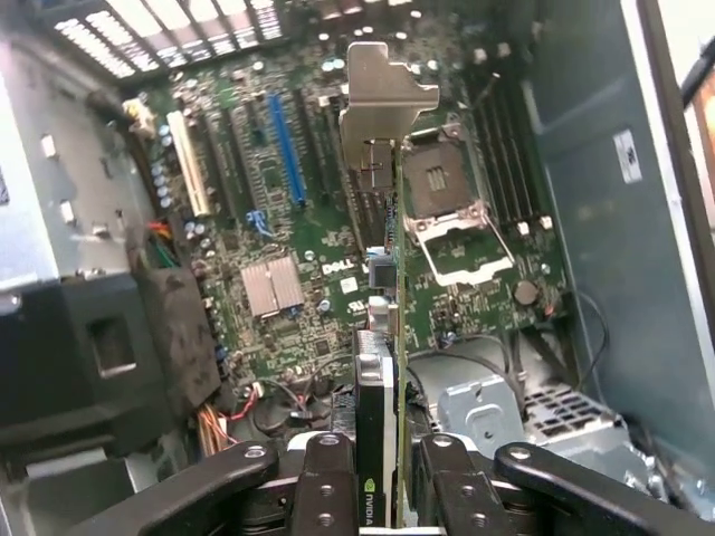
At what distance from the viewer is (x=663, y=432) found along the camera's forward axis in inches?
11.90

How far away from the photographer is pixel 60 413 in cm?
22.9

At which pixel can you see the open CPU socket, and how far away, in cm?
[447,213], 37.5 cm

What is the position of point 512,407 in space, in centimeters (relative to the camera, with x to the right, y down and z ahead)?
(10.8, 9.3, 30.4)

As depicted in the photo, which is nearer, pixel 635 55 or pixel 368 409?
pixel 368 409

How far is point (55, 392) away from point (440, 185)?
305 mm

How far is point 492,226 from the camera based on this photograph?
0.36 m

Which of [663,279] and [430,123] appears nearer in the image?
[663,279]

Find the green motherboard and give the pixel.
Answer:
(280, 235)

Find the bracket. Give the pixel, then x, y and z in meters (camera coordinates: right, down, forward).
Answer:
(385, 94), at (0.008, -0.051, 0.126)

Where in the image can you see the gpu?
[385, 324]

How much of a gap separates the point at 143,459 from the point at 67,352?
79 millimetres

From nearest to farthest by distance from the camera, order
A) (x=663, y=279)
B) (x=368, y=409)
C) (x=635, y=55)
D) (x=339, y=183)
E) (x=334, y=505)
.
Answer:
1. (x=334, y=505)
2. (x=368, y=409)
3. (x=635, y=55)
4. (x=663, y=279)
5. (x=339, y=183)

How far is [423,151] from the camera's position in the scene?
1.224 feet

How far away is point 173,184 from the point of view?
0.37 meters

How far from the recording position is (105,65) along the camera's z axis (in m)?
0.33

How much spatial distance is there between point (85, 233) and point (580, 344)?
1.285 ft

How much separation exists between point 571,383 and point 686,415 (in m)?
0.12

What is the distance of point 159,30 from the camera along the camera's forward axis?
308 mm

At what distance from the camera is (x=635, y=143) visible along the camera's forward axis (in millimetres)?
261

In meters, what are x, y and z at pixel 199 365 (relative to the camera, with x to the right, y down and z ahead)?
(-0.113, 0.067, 0.317)
